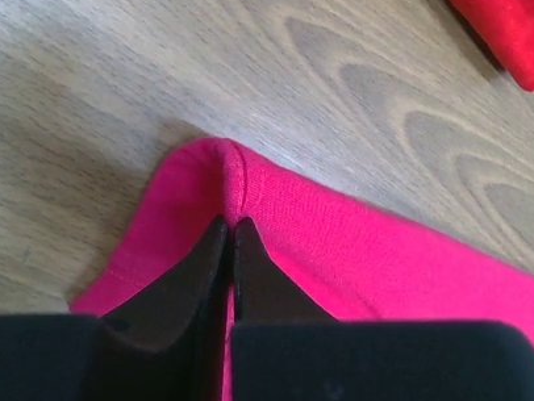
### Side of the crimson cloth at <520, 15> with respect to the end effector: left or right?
Measured against the claw, the crimson cloth at <520, 15> lies right.

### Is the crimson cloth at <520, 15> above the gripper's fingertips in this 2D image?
Yes.

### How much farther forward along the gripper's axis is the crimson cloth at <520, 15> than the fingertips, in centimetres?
The approach-axis offset between the TCP and the crimson cloth at <520, 15> is 8.0 cm.

